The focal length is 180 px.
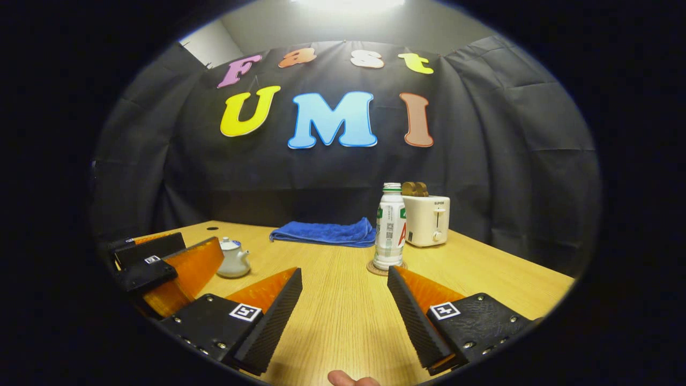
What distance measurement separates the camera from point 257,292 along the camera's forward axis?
8.9 cm

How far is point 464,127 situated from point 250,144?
100.9 cm

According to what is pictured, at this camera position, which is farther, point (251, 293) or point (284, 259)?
point (284, 259)

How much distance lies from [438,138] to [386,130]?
0.256 m

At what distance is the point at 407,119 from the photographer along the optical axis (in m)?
0.637

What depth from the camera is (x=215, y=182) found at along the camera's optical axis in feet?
2.055

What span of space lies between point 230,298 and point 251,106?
0.859m

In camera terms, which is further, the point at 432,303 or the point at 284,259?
the point at 284,259

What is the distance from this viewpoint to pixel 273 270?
30.9 cm

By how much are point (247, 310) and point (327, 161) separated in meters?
0.617

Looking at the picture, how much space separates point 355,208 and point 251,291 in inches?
23.03

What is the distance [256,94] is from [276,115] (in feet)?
0.711

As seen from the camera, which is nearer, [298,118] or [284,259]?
[284,259]

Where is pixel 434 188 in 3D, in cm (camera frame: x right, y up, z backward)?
(39.1, 4.4, -66.4)

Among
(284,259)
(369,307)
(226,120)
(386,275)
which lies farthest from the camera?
(226,120)

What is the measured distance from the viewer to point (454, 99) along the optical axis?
2.019 feet

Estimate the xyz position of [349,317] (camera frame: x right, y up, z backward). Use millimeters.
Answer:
(7, -190, -182)

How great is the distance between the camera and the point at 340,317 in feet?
0.597

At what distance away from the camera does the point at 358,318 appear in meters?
0.181

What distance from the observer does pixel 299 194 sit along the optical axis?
65.4 centimetres

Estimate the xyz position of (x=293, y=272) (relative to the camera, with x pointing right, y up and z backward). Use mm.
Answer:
(-44, -74, -131)

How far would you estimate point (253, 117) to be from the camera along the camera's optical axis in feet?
2.005

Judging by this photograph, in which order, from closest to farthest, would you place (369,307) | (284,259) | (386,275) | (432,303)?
1. (432,303)
2. (369,307)
3. (386,275)
4. (284,259)
